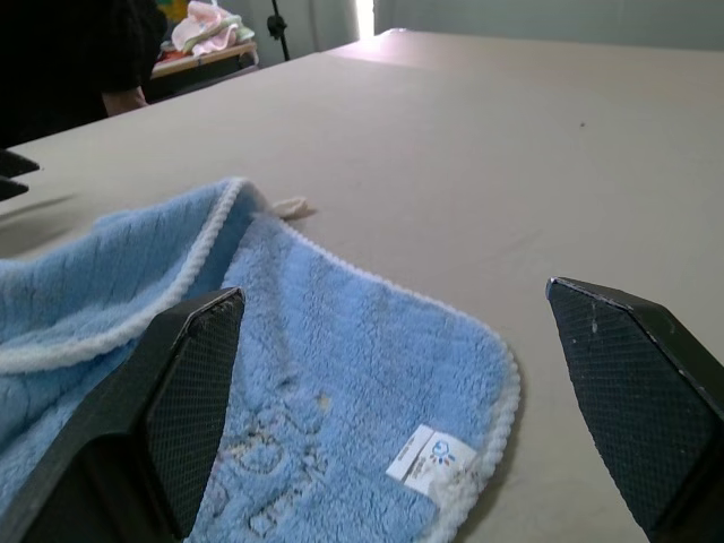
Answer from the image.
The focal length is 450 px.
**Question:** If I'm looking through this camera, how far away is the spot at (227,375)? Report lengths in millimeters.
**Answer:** 91 millimeters

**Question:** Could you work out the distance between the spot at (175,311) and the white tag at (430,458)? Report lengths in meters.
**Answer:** 0.110 meters

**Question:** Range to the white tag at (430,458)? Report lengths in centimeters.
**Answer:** 15.3 centimeters

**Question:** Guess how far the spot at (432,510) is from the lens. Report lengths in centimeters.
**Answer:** 14.0 centimeters

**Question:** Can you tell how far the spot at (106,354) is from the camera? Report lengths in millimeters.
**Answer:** 200 millimeters

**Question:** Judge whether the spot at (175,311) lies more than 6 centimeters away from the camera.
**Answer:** yes

